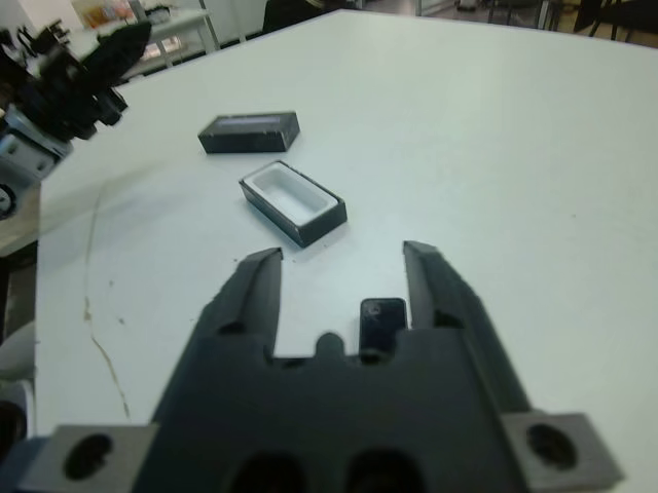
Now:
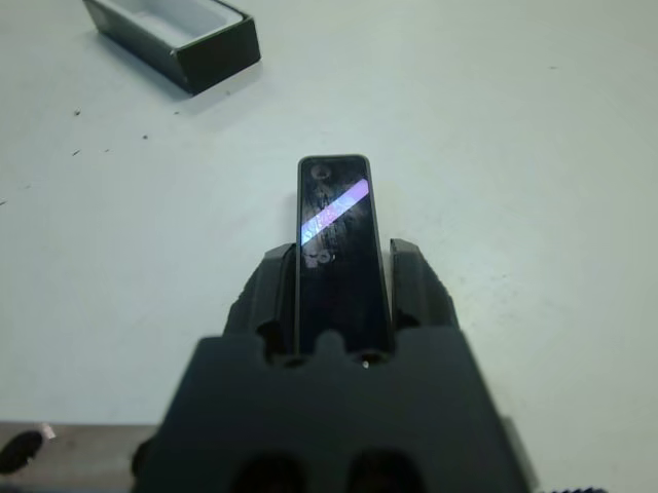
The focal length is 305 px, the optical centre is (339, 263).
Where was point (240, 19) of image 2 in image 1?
[336, 202]
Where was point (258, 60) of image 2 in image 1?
[345, 221]
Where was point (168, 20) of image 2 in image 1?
[289, 193]
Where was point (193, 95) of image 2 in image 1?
[304, 248]
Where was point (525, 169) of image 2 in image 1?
[541, 308]
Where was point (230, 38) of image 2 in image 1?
[330, 215]
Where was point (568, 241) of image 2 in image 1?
[573, 371]
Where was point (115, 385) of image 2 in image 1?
hidden
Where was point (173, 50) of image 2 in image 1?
[296, 227]
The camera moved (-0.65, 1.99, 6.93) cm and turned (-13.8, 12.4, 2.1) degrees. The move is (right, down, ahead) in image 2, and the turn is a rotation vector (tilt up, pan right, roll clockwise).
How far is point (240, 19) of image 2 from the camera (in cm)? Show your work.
Match in image 1: (336, 202)
Lens distortion: small
With the camera's turn undone = (336, 202) rotated by (13.8, -12.4, -2.1) degrees = (261, 118)
Disparity in y = 118 - 19 = 99 px
Pixels from centre = 118 - 263 = -145 px
Depth = (focal length * move down - pixels from centre * move ahead) / disparity = (305 * 1.99 - (-145) * 6.93) / 99 = (606.95 - (-1004.85)) / 99 = 1611.8 / 99 = 16.3 cm
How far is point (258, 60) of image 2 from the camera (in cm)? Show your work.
Match in image 1: (345, 221)
Lens distortion: small
With the camera's turn undone = (345, 221) rotated by (13.8, -12.4, -2.1) degrees = (273, 141)
Disparity in y = 141 - 60 = 81 px
Pixels from centre = 141 - 263 = -122 px
Depth = (focal length * move down - pixels from centre * move ahead) / disparity = (305 * 1.99 - (-122) * 6.93) / 81 = (606.95 - (-845.46)) / 81 = 1452.41 / 81 = 17.9 cm
